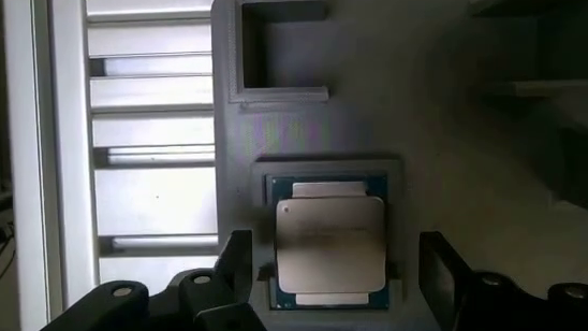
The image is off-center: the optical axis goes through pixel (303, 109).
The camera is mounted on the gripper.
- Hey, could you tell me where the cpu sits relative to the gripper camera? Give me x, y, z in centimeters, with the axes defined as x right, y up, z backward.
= 0.9, -5.3, -16.1
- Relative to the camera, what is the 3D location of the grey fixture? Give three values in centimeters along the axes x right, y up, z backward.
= 5.3, -1.1, -17.3
